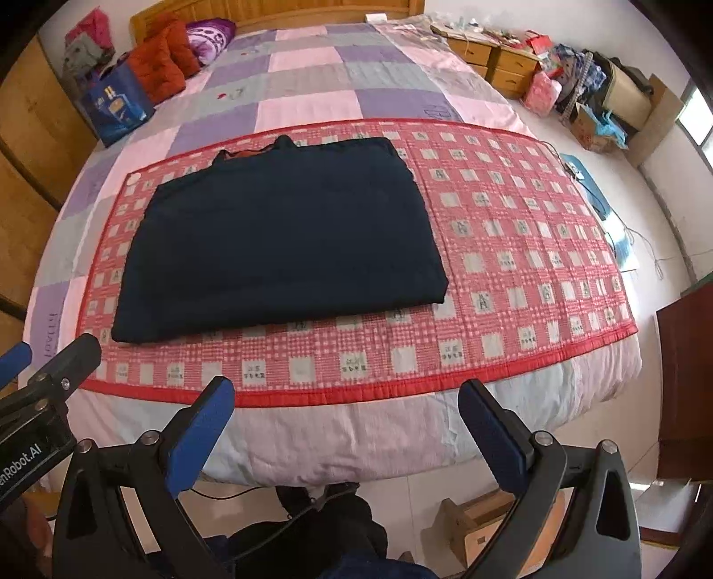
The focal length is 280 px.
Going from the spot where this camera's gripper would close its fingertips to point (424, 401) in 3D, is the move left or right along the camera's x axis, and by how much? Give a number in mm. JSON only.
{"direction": "right", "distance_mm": 119}

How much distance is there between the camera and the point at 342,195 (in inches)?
19.53

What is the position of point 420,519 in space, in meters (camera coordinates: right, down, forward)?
(0.244, 0.777, 0.692)

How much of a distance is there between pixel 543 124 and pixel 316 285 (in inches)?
96.03

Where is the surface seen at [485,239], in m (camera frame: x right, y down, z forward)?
(0.283, -0.123, 0.510)

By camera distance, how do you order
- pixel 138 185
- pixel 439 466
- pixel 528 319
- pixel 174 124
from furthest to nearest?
1. pixel 174 124
2. pixel 138 185
3. pixel 528 319
4. pixel 439 466

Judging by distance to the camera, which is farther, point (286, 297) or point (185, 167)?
point (185, 167)

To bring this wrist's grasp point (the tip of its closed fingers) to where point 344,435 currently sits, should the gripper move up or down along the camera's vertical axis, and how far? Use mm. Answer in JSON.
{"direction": "down", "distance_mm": 178}

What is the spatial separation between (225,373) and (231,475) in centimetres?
18.6

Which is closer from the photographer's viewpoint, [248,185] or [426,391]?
[426,391]

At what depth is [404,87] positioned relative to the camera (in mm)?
731

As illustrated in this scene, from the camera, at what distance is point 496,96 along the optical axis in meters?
0.774

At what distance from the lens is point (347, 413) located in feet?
1.306

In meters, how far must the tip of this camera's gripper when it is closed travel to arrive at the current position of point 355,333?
0.314

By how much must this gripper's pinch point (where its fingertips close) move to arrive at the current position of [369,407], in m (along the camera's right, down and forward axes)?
(0.028, 0.135, 0.273)

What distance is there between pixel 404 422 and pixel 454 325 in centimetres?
18.5

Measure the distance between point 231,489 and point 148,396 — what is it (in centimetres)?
61.0

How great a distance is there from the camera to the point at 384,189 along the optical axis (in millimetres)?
493

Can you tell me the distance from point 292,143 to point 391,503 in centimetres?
112.6

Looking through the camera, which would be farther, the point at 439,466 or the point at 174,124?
the point at 174,124

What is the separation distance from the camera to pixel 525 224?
0.529 m

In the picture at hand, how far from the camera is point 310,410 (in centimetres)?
39.7

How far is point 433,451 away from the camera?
0.381m

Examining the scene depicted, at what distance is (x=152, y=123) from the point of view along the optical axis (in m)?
0.732

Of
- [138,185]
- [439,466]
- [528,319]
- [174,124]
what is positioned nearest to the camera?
[439,466]

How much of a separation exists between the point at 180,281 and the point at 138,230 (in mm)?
216

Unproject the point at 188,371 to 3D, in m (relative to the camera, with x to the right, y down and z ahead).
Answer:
(-0.288, 0.130, 0.408)
